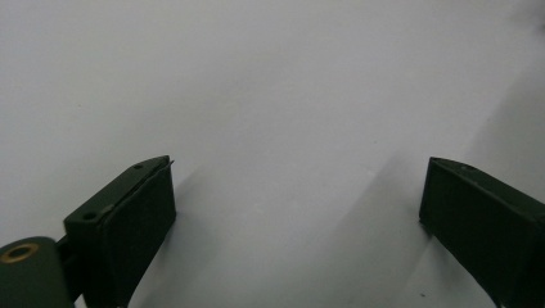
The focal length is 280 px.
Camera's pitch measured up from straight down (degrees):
26
